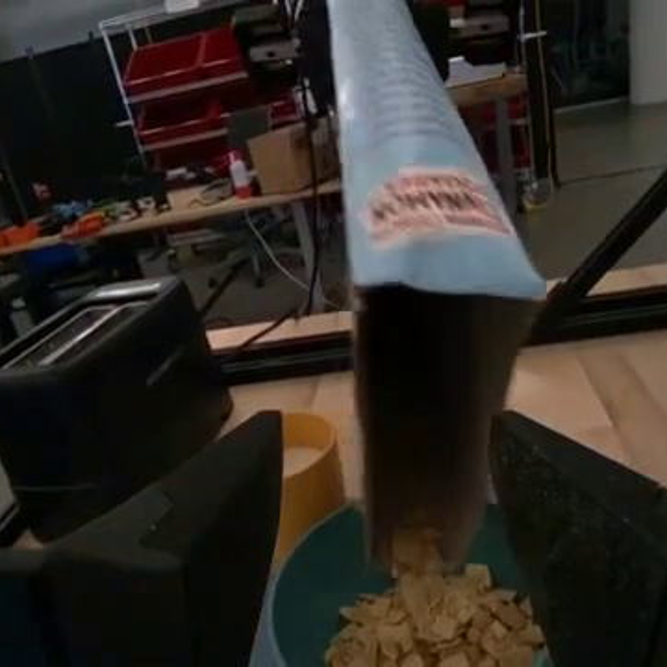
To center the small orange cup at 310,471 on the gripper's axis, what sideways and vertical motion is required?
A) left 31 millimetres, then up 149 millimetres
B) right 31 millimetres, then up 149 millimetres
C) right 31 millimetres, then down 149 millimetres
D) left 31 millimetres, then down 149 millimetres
D
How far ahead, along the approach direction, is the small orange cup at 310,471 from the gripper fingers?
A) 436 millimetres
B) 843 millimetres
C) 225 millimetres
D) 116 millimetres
C
